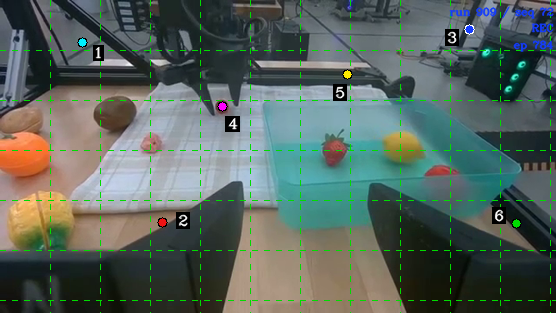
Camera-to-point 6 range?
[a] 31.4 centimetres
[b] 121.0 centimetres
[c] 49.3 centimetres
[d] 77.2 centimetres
[a] 31.4 centimetres
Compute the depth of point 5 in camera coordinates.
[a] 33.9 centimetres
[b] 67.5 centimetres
[b] 67.5 centimetres
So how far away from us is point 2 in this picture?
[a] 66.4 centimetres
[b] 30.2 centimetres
[b] 30.2 centimetres
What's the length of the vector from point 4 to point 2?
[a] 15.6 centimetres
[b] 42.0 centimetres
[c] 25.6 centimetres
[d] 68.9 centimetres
[c] 25.6 centimetres
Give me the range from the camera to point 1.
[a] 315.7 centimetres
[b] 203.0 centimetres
[a] 315.7 centimetres
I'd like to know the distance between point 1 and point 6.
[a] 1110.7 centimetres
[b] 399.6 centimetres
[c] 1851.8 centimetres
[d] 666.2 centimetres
[b] 399.6 centimetres
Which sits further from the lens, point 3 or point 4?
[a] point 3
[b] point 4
[a] point 3
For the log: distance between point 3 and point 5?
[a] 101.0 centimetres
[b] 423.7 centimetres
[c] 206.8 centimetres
[b] 423.7 centimetres
